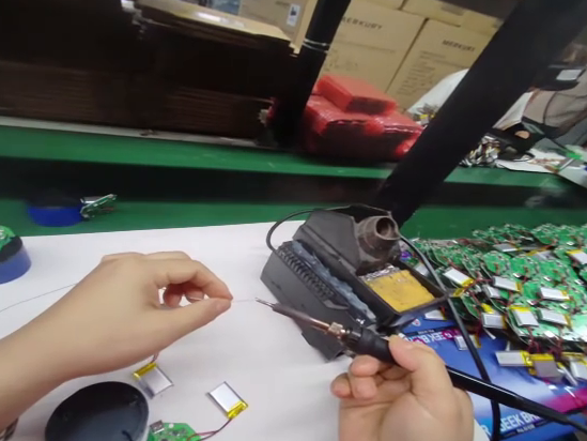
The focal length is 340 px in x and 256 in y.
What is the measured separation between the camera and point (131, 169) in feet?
1.930

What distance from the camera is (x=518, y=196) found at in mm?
1241

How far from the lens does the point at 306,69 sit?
0.679m

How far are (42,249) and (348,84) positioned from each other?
749mm

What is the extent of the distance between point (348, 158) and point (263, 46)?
13.57 inches

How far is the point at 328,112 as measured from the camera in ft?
2.463

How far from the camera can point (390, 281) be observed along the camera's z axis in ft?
1.023

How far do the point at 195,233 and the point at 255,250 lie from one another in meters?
0.088

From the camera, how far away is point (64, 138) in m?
0.616

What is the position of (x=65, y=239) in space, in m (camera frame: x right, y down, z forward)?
(-0.292, 0.033, 0.407)

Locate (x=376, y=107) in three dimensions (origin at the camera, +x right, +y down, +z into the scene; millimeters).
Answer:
(185, -341, 804)

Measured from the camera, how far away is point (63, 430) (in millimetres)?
199

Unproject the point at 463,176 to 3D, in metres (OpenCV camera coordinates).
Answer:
(0.498, -0.169, 1.046)

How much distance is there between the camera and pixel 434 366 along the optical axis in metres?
0.201

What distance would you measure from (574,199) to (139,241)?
4.202 ft

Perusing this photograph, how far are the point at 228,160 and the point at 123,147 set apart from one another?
201 millimetres

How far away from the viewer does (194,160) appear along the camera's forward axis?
65.3 cm
